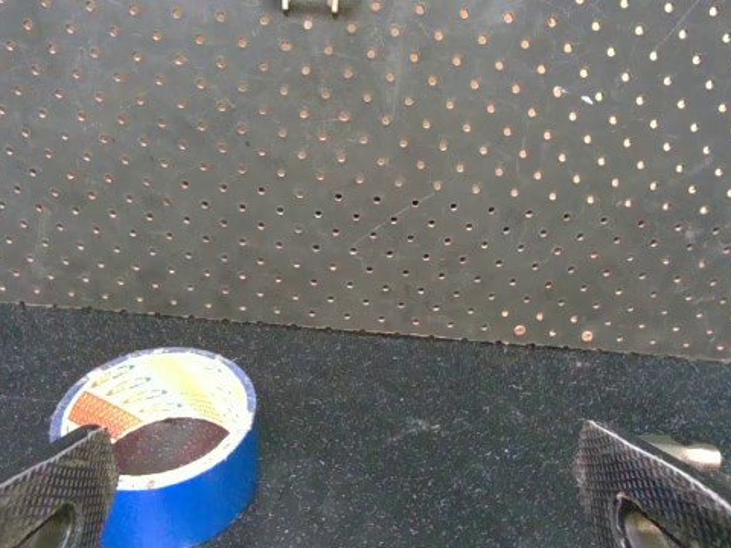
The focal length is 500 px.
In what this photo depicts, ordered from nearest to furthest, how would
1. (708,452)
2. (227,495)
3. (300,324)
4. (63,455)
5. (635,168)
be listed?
(63,455) < (227,495) < (708,452) < (635,168) < (300,324)

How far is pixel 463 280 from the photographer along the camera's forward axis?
362 mm

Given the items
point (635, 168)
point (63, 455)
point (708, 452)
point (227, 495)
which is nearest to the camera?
point (63, 455)

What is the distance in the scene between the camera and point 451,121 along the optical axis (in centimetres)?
31.1

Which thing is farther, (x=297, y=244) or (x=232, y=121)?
(x=297, y=244)

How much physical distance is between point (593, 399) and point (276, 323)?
230 mm

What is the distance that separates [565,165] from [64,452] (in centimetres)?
31.7

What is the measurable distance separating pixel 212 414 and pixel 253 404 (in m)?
0.069

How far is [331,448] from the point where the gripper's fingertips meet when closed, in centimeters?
20.0

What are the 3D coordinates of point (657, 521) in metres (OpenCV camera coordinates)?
(0.044, 0.037, 0.075)

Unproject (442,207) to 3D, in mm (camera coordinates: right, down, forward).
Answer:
(51, -45, 338)

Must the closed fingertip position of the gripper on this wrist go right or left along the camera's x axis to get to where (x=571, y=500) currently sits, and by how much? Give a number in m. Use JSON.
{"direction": "right", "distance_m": 0.114}

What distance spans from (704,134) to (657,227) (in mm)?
63

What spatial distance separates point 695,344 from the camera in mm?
386

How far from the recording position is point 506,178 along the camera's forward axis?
0.327 metres

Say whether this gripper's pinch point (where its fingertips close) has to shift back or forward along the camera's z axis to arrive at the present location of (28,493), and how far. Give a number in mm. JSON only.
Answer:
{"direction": "back", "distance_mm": 30}

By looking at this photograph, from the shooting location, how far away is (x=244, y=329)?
14.62 inches

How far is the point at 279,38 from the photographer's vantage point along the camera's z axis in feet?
0.957

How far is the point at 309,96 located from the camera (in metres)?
0.306

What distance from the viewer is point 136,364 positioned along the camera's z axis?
0.829ft

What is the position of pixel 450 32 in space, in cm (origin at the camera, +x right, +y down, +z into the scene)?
(4.8, -13.9, 28.8)

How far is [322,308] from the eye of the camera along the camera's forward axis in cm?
37.6

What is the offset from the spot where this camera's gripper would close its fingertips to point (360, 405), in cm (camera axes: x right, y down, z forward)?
(-0.1, 5.3, 21.7)

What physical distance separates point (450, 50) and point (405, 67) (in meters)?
0.027

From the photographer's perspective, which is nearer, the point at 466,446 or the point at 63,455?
the point at 63,455

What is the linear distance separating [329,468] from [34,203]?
0.279 m

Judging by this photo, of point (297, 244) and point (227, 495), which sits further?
point (297, 244)
